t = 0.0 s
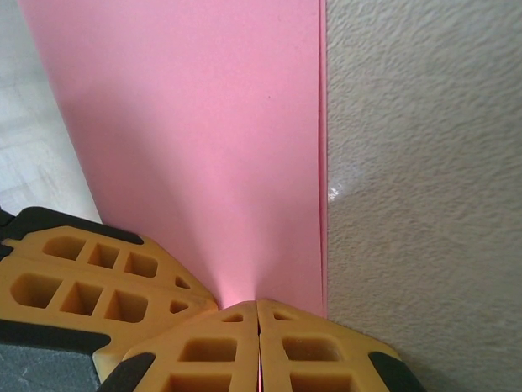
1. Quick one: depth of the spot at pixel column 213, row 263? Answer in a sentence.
Relative to the camera, the spot at pixel column 213, row 263 sits at a depth of 0.100 m.
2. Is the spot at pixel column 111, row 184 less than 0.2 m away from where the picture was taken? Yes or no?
yes
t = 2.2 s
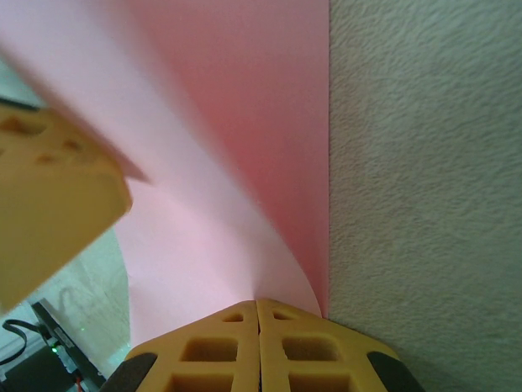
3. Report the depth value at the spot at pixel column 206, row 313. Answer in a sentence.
The distance from the camera to the spot at pixel column 206, row 313 is 0.117 m.
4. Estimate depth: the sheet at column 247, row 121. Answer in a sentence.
Seen from the camera, the sheet at column 247, row 121 lies at a depth of 0.066 m.
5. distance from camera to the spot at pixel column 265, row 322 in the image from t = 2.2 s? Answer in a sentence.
The spot at pixel column 265, row 322 in the image from t = 2.2 s is at a depth of 0.075 m.
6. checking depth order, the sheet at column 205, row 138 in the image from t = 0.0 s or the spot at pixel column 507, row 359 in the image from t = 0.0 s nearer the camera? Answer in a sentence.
Between the spot at pixel column 507, row 359 in the image from t = 0.0 s and the sheet at column 205, row 138 in the image from t = 0.0 s, the nearer to the camera turns out to be the spot at pixel column 507, row 359 in the image from t = 0.0 s.
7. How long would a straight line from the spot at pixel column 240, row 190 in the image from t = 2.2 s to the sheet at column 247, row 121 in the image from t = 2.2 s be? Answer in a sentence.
The straight-line distance between the spot at pixel column 240, row 190 in the image from t = 2.2 s and the sheet at column 247, row 121 in the image from t = 2.2 s is 0.017 m.
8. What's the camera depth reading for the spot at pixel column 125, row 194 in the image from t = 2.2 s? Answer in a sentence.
The camera's distance to the spot at pixel column 125, row 194 in the image from t = 2.2 s comes out to 0.087 m.
